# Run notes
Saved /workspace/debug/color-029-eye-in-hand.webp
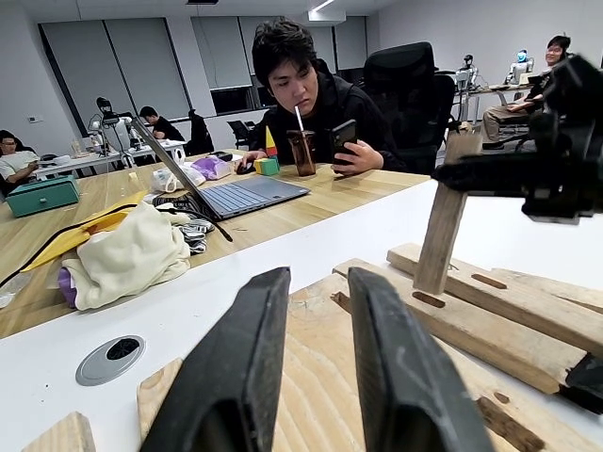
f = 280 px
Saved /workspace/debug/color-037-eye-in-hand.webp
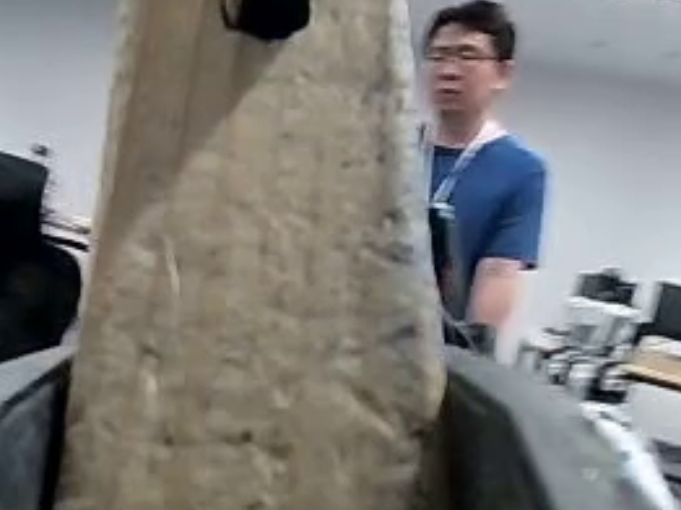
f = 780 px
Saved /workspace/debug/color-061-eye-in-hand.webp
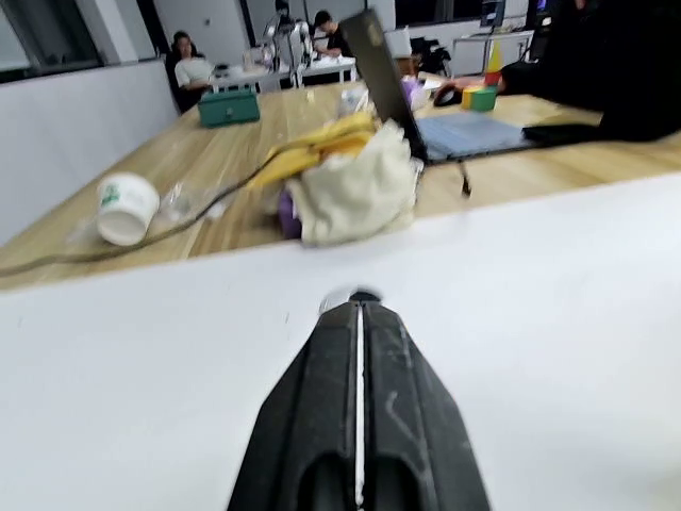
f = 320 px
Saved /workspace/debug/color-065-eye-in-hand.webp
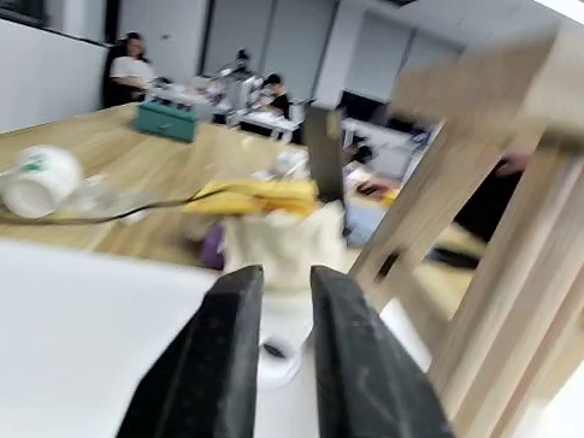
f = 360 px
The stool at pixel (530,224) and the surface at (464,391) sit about 0.08 metres from each other.
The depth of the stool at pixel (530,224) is 0.14 metres.
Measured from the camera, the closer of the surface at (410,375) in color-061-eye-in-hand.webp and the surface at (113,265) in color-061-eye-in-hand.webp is the surface at (410,375) in color-061-eye-in-hand.webp.
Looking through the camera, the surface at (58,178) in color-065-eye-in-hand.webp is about 0.46 metres away.
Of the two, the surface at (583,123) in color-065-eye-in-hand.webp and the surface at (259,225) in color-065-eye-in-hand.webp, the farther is the surface at (259,225) in color-065-eye-in-hand.webp.
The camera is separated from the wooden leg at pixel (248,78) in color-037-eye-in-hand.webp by 0.10 metres.
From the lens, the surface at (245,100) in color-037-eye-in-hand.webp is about 0.10 metres away.
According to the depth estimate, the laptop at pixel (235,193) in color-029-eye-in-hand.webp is 0.74 metres from the camera.
